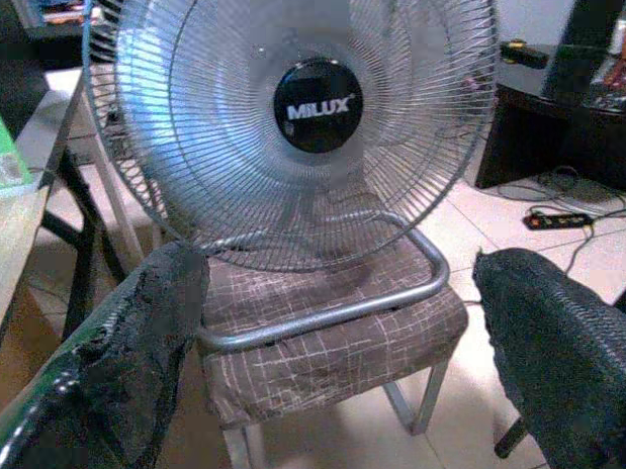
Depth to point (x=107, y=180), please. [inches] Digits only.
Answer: 32.8
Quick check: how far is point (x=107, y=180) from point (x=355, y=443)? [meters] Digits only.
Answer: 0.720
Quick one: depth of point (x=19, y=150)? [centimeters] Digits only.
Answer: 37.7
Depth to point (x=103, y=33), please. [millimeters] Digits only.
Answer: 355
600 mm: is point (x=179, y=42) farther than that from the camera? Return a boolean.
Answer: False
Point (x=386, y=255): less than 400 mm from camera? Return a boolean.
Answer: False
